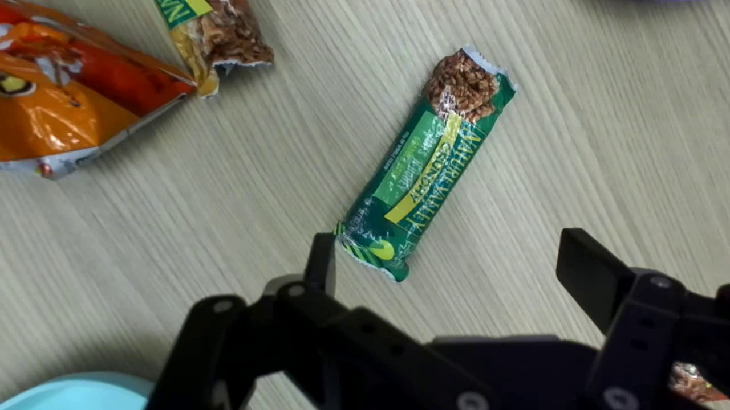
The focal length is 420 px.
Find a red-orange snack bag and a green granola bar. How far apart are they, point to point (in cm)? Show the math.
Red-orange snack bag: pixel (73, 102), depth ≈ 18.5 cm
Green granola bar: pixel (427, 164), depth ≈ 21.9 cm
Offset in the image plane ≈ 16.3 cm
Depth offset = 21.9 - 18.5 = 3.4 cm
Total distance = √(offset in the image plane² + depth offset²) = √(16.3² + 3.4²) = 16.7 cm
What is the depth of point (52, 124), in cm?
18.6
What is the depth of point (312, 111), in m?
0.237
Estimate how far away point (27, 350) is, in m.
0.251
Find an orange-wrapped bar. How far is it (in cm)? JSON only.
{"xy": [222, 35], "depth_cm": 20.6}
